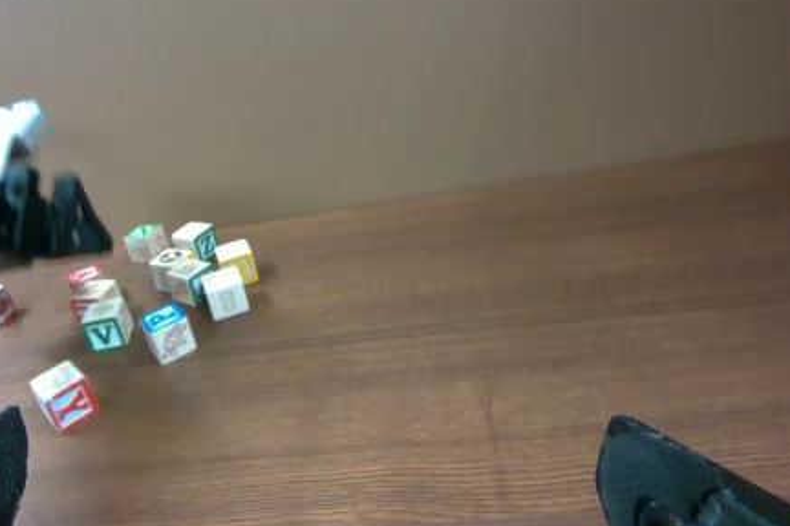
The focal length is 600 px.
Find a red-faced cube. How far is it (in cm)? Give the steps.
Pixel: (59, 386)
Endpoints: (50, 369), (81, 425)
Apparent span = √((81 − 50)² + (425 − 369)²) = 64 px
True span ≈ 4.3 cm
Distance = focal length × true span / apparent span = 600 × 4.3 / 64 = 40.3 cm
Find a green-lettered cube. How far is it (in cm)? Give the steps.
Pixel: (108, 326)
Endpoints: (102, 302), (111, 347)
Apparent span = √((111 − 102)² + (347 − 302)²) = 46 px
True span ≈ 3.6 cm
Distance = focal length × true span / apparent span = 600 × 3.6 / 46 = 47.0 cm
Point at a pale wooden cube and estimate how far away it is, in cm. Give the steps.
Pixel: (165, 322)
Endpoints: (158, 309), (178, 358)
Apparent span = √((178 − 158)² + (358 − 309)²) = 53 px
True span ≈ 3.9 cm
Distance = focal length × true span / apparent span = 600 × 3.9 / 53 = 44.2 cm
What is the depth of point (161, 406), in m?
0.40
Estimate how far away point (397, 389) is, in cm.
36.9
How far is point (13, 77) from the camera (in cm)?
59.1
